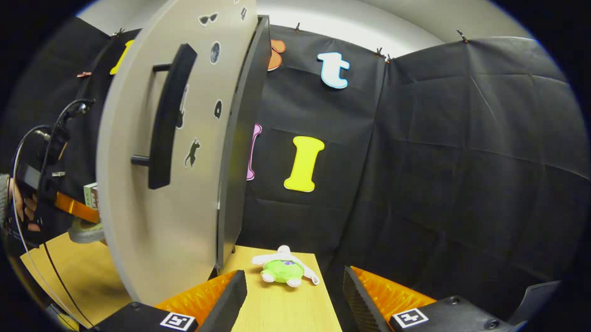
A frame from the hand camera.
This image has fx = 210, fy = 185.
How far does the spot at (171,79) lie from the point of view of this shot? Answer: 11.5 cm.
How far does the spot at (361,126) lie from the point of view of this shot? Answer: 101.6 cm.
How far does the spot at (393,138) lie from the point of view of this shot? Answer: 90.5 cm.
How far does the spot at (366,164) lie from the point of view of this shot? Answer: 101.4 cm.
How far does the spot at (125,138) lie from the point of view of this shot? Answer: 10.8 cm.
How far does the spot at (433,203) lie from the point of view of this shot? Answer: 64.0 cm.
